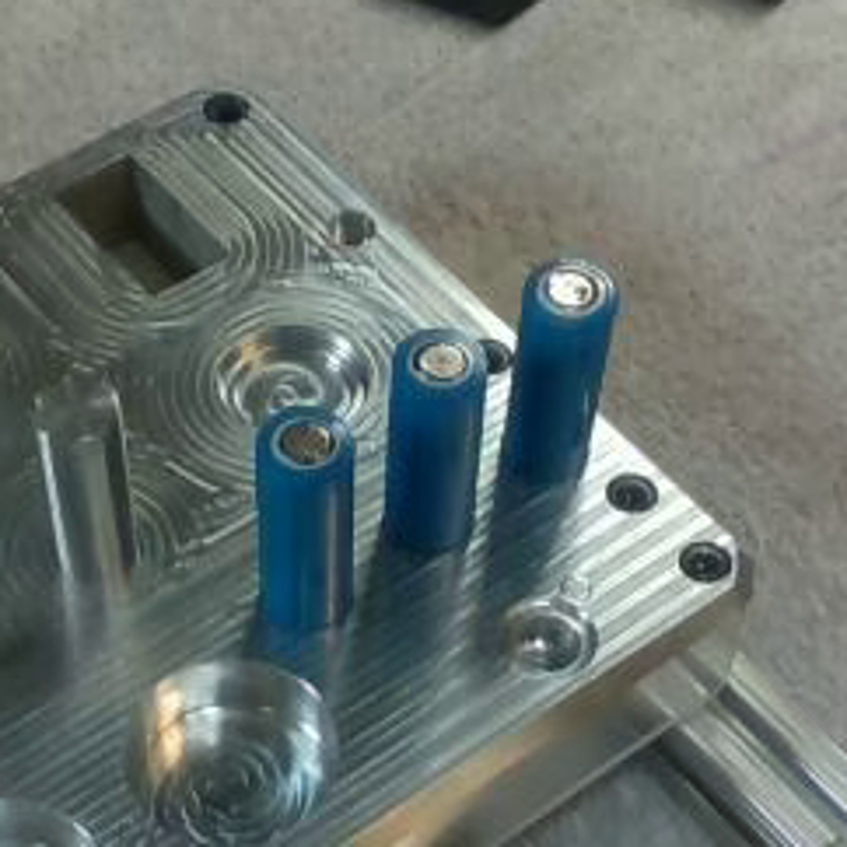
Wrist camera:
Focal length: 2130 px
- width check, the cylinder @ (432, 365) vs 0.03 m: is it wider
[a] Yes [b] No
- [b] No
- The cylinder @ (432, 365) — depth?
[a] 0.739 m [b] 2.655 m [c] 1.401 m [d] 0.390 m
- [d] 0.390 m
